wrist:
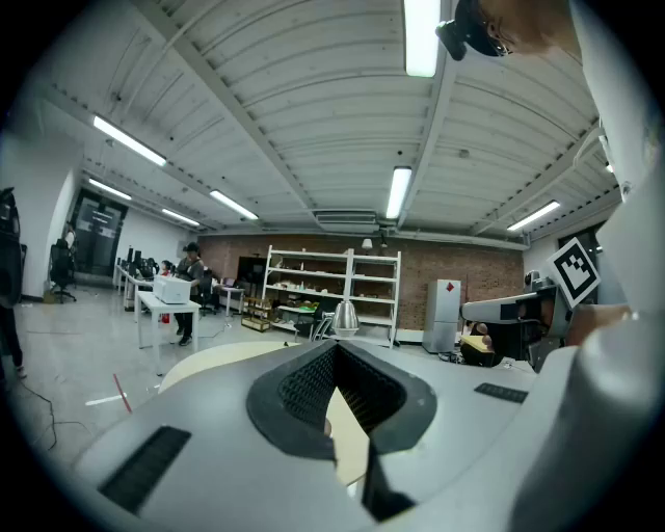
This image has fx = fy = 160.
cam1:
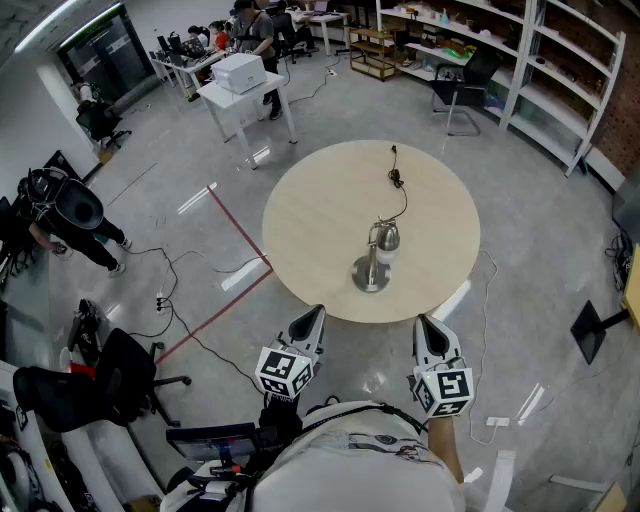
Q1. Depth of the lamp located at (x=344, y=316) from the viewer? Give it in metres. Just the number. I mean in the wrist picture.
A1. 0.32

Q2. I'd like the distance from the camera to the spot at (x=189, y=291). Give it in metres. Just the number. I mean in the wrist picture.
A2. 1.37

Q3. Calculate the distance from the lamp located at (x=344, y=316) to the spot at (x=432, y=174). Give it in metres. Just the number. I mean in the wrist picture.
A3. 2.50

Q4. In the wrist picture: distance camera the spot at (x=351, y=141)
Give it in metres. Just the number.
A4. 1.58

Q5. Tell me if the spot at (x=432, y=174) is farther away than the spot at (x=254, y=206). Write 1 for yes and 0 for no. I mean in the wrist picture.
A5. 0

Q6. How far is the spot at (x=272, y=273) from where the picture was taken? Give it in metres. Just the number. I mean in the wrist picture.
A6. 4.00

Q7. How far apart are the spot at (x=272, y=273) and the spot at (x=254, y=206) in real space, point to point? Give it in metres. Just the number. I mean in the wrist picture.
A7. 1.77

